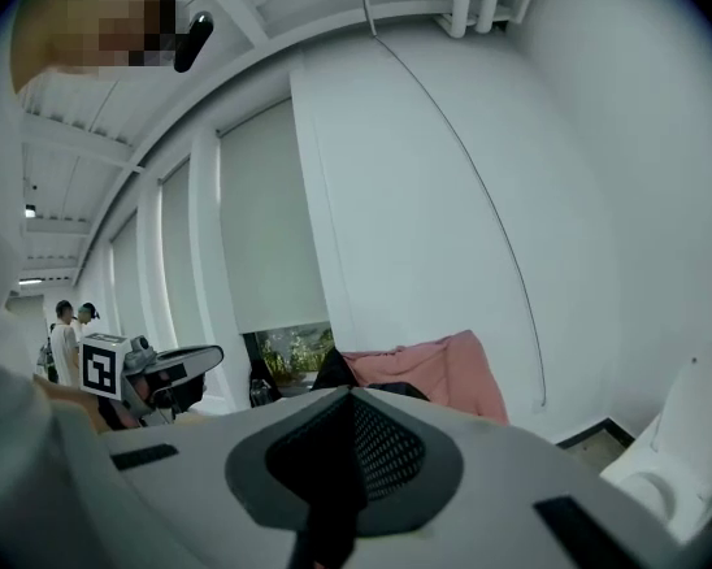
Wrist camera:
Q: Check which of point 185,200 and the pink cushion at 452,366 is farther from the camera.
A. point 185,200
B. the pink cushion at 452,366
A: A.
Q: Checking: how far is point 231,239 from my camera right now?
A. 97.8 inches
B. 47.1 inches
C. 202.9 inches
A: B.
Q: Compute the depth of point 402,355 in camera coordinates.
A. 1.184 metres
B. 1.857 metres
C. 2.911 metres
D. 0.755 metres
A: D.
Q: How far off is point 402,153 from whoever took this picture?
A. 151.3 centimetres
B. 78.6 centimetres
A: B.
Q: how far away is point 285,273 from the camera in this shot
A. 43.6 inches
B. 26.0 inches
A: A.
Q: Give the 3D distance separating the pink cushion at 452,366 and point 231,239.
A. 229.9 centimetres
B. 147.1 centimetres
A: B.
